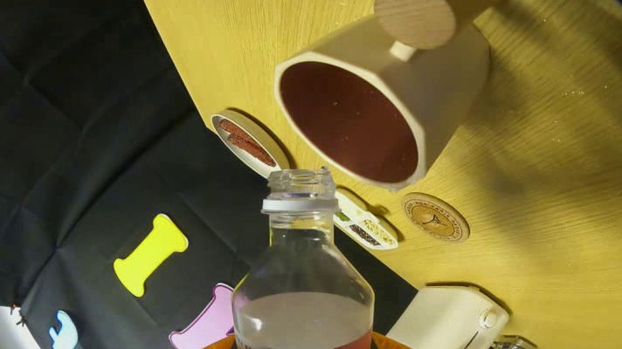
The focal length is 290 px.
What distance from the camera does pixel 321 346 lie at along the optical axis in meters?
0.08

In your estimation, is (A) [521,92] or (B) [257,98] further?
(B) [257,98]

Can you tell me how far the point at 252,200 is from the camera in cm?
78.3

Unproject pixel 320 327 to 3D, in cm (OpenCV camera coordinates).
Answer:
(0.3, 6.2, 8.7)

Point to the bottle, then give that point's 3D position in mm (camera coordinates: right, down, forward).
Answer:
(303, 315), at (-3, 57, 89)

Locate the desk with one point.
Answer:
(570, 245)

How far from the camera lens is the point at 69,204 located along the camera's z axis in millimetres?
750

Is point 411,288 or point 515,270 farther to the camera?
point 411,288

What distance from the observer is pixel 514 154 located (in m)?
0.16

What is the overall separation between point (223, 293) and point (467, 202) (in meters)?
0.66

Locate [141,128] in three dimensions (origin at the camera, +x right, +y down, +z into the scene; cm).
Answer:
(-57.5, -20.6, 86.0)

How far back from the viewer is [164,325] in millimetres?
640

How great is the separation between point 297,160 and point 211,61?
234 millimetres

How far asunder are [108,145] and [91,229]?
0.35 m

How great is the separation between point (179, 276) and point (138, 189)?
36.5 cm

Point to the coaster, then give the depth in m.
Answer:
(435, 216), 0.302 m

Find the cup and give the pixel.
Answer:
(383, 102)

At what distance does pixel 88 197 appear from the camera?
80.9 centimetres

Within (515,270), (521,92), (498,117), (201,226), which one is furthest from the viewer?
(201,226)

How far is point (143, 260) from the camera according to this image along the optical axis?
0.73 metres

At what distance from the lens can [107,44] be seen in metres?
0.59
